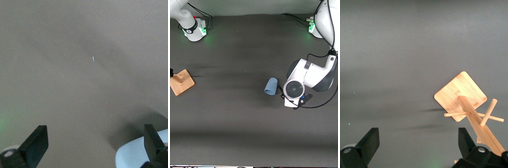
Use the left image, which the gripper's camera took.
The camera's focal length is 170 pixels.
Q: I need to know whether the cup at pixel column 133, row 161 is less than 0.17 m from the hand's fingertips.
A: yes
